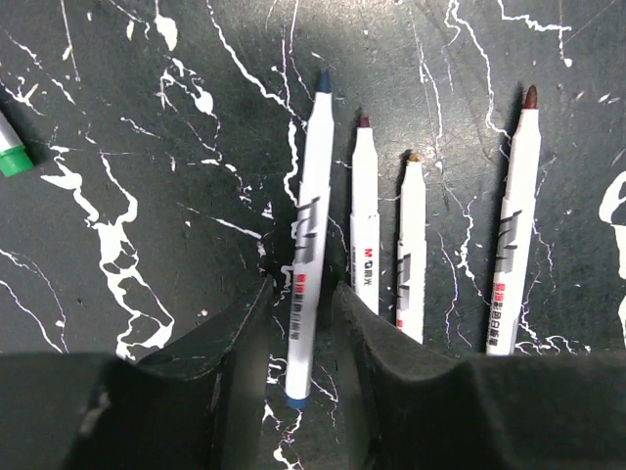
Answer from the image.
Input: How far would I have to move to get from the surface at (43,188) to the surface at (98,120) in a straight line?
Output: 3.4 cm
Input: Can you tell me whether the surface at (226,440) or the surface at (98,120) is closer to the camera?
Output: the surface at (226,440)
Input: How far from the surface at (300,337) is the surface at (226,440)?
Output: 8.3 cm
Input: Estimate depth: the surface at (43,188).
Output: 13.3 cm
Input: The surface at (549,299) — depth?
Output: 15.3 cm
